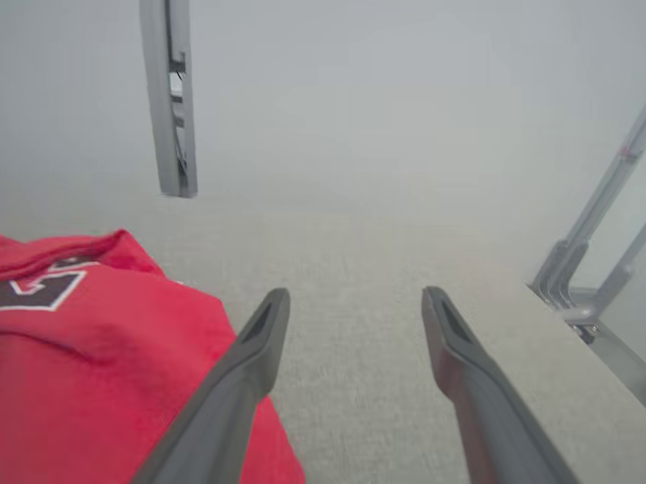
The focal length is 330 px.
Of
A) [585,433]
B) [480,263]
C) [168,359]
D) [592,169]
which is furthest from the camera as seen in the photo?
[592,169]

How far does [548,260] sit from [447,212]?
364mm

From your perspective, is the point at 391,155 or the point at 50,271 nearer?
the point at 50,271

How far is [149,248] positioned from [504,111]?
690 mm

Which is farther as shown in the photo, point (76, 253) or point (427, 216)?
point (427, 216)

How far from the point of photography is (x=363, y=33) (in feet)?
1.881

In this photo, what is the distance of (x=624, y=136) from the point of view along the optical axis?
70.1 centimetres

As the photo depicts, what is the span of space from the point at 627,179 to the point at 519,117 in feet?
1.179

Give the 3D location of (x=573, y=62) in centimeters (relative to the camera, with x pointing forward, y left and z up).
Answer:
(61.3, -49.5, 35.6)

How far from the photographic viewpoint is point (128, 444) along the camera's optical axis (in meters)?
0.157

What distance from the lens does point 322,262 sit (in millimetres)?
322

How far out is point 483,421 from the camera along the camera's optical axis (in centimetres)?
6.3

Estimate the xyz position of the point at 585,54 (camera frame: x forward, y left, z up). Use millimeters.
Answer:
(607, -517, 371)

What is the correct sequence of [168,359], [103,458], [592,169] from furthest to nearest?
[592,169]
[168,359]
[103,458]

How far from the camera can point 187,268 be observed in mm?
280

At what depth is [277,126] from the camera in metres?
0.650

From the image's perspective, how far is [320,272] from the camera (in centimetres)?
30.6

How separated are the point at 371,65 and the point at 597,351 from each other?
87.3 centimetres

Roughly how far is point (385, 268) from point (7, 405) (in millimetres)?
275

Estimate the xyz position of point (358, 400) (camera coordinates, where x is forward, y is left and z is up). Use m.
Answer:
(0.200, -0.021, -0.096)

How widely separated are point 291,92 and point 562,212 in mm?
715

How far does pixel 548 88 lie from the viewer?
2.089ft
